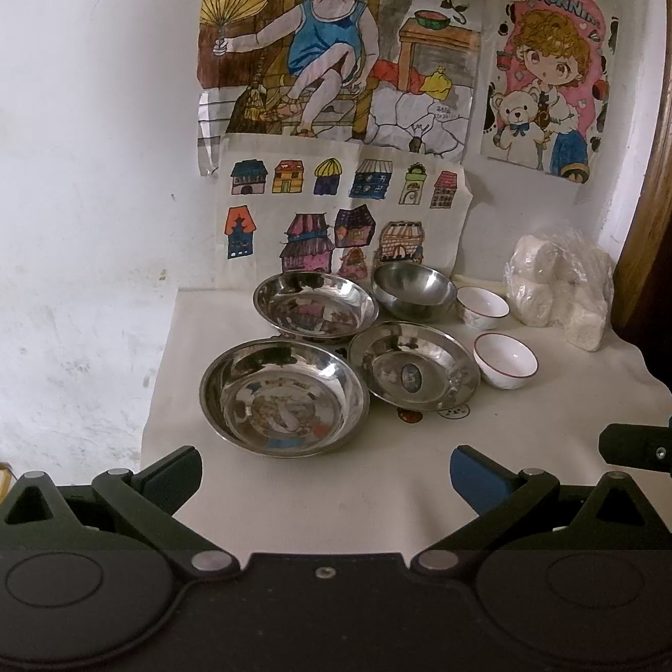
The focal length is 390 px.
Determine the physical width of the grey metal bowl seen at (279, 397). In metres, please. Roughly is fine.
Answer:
The grey metal bowl seen at (279, 397): about 0.17 m.
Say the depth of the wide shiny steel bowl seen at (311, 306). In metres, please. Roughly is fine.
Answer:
It's roughly 0.55 m from the lens.
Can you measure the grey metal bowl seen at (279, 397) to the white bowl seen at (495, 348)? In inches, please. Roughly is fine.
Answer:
12 in or so.
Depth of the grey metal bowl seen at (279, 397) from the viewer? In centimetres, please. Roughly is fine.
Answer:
Around 41 cm.
